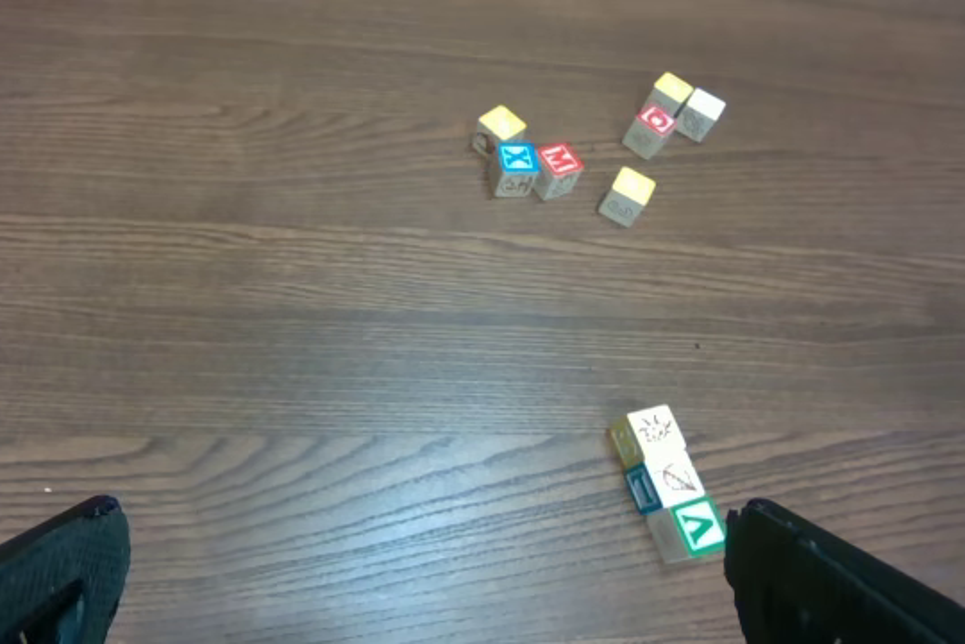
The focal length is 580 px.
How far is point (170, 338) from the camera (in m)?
0.380
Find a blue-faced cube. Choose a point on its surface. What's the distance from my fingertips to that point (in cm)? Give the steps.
Where the fingertips would meet: pixel (416, 529), depth ≈ 9.5 cm
Blue-faced cube: pixel (513, 170), depth ≈ 45.3 cm
Forward = object depth − fingertip depth = 45.3 − 9.5 = 35.8 cm
Right of the fingertips ≈ 7.2 cm
Down from the fingertips ≈ -15.3 cm
Total distance = √(forward² + right² + down²) = √(35.8² + 7.2² + (-15.3)²) = 39.6 cm
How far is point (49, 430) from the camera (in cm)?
34.2
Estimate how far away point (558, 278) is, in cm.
44.7
